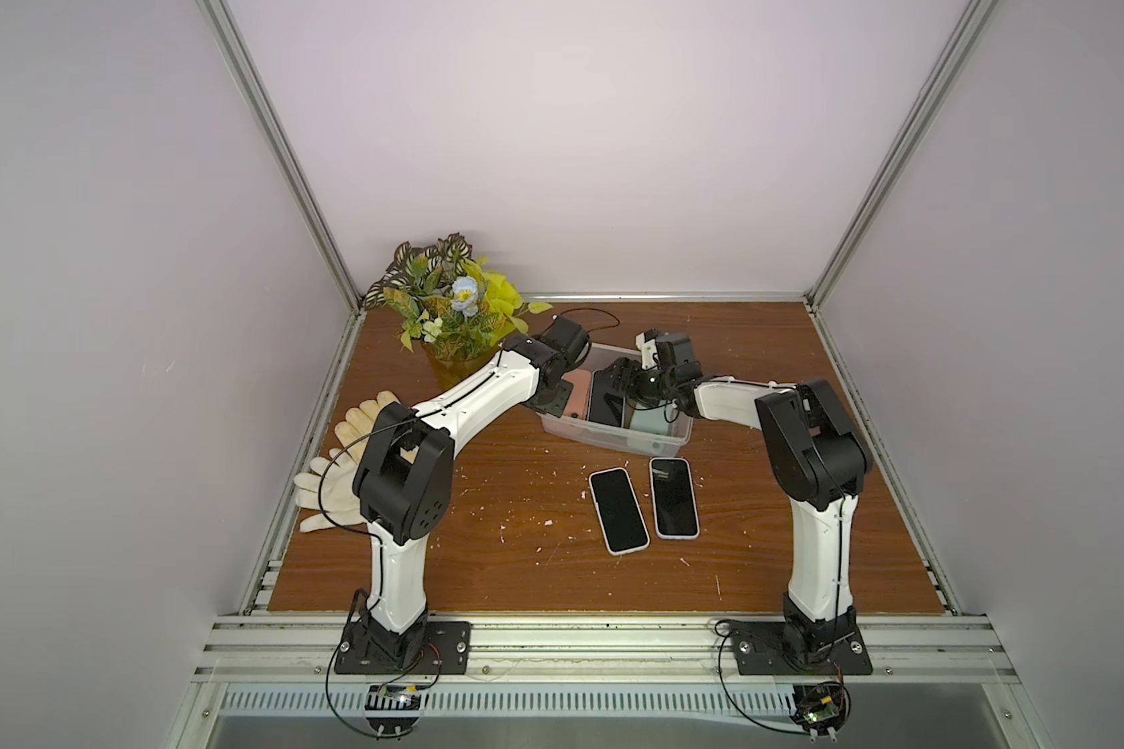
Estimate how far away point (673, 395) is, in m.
0.81
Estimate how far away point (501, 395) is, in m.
0.60
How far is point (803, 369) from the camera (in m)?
1.09
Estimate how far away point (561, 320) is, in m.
0.77
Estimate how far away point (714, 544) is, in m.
0.86
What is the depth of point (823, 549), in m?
0.60
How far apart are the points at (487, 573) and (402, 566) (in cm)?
29.6
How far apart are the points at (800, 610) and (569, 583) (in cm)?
35.0
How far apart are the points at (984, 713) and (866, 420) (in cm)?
51.5
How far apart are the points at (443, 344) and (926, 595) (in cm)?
93.0
